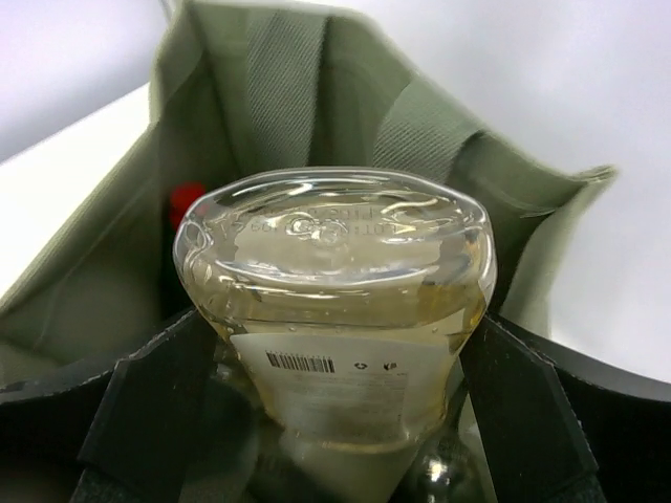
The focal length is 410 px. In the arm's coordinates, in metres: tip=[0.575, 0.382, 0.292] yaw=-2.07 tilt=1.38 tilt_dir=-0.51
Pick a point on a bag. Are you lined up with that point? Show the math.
Bag: at (259, 88)
Spot straight below the gripper: (331, 416)
Gap right in the image ≈ -0.044 m
Gap up in the image ≈ 0.151 m
Image right, in the arm's axes = (cos(yaw), sin(yaw)) = (cos(-2.07), sin(-2.07)) = (-0.479, -0.878)
Image up, in the arm's axes = (-sin(yaw), cos(yaw)) = (0.878, -0.479)
Move = gap right × image right + gap up × image up = -0.044 × (-0.479, -0.878) + 0.151 × (0.878, -0.479) = (0.154, -0.034) m
Goal = tip + move = (0.575, 0.382) + (0.154, -0.034) = (0.729, 0.348) m
Distance to move = √(0.154² + (-0.034)²) = 0.158 m
Lined up (within 0.02 m)? 0.158 ≥ 0.02, so no
